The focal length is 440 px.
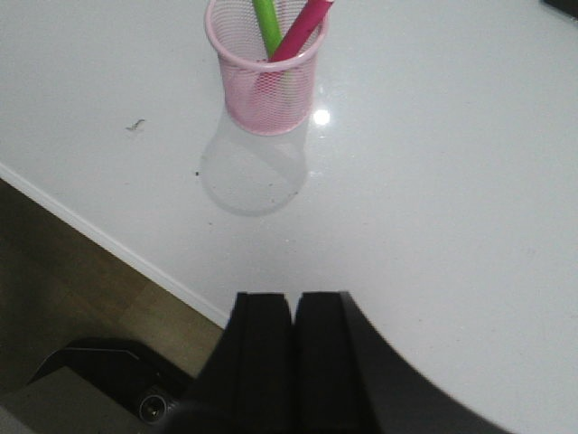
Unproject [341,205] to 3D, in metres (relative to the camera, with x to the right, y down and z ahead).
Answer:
(0.048, -0.001, 0.381)

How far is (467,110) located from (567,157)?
0.313 ft

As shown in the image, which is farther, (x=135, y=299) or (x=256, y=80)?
(x=135, y=299)

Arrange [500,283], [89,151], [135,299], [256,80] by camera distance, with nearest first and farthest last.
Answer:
[256,80] → [500,283] → [89,151] → [135,299]

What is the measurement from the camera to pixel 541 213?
1.248 feet

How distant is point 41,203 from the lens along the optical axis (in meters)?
0.380

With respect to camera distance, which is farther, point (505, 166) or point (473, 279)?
point (505, 166)

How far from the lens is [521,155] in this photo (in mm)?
400

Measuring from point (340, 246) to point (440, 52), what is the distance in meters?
0.224

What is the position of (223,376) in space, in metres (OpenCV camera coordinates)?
(-0.012, 0.032, 0.085)

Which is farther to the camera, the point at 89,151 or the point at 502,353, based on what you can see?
the point at 89,151

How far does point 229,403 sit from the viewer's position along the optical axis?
7.8cm

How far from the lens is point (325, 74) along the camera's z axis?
42.9 cm

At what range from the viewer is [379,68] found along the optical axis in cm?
43.2

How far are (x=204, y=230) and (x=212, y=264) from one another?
0.030 m

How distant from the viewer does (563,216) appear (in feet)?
1.246

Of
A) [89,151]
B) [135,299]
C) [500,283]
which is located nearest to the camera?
[500,283]

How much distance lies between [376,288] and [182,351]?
82.8 centimetres

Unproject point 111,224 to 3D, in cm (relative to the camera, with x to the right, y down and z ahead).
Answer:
(-14.5, 1.5, 37.2)

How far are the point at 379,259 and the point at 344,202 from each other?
0.056m

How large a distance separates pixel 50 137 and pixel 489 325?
1.318 ft

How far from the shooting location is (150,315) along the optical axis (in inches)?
43.22

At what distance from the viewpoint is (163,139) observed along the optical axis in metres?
0.401
